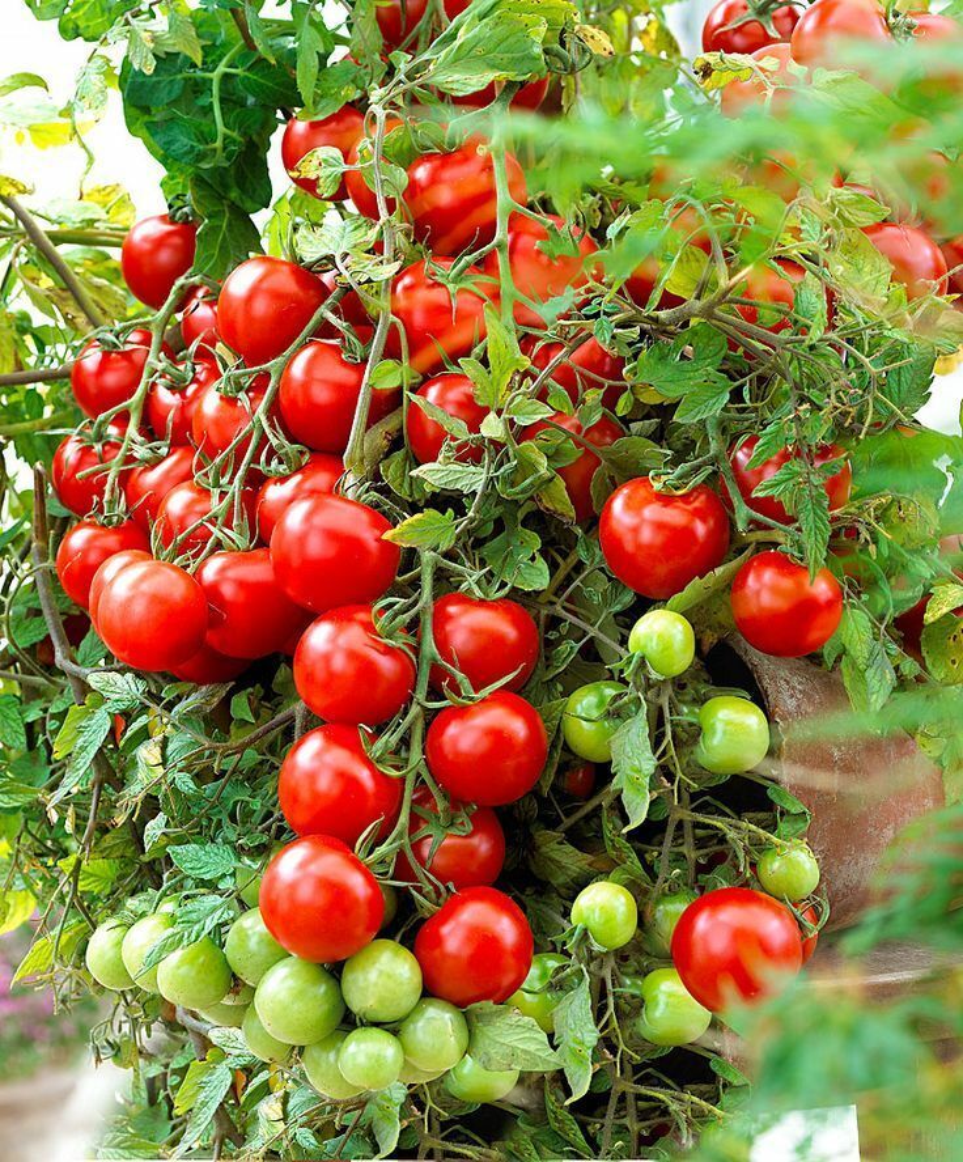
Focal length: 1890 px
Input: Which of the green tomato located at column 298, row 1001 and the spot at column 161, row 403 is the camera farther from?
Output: the spot at column 161, row 403
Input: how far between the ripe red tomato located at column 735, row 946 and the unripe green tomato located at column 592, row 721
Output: around 90 mm
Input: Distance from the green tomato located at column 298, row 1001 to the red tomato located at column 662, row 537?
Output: around 187 mm
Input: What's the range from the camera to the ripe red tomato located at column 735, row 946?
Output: around 577 mm
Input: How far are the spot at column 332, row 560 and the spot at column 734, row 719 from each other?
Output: around 139 mm
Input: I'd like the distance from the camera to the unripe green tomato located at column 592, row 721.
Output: around 623 mm
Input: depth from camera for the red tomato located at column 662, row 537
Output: around 615 mm
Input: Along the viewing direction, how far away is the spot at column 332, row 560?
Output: around 603 mm
